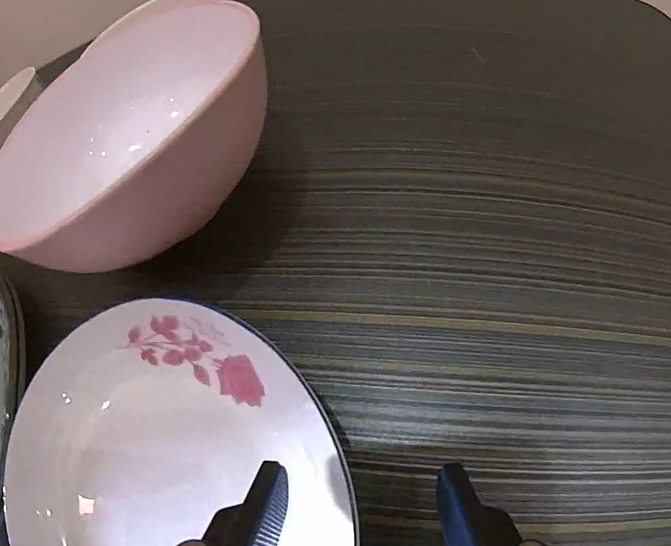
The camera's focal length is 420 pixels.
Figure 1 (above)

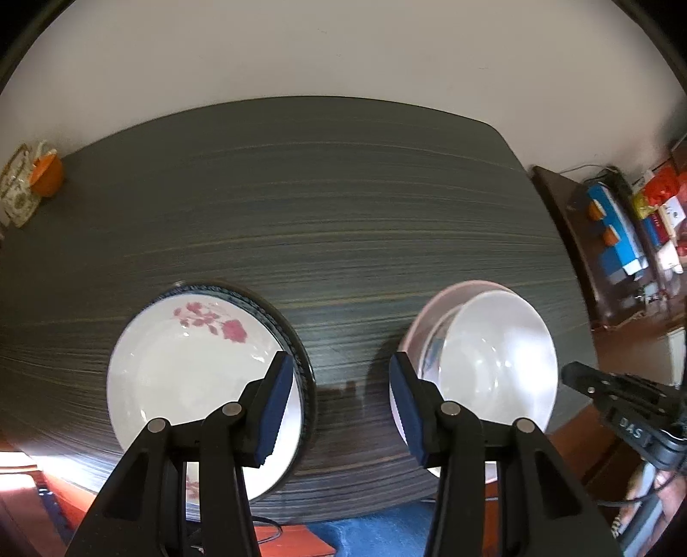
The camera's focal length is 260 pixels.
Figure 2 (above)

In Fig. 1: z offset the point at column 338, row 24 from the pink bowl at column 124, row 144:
4.9cm.
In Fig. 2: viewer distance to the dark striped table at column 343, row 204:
28.5cm.
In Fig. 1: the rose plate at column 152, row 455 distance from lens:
15.0cm.
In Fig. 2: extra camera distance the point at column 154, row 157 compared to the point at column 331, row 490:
9.7cm.
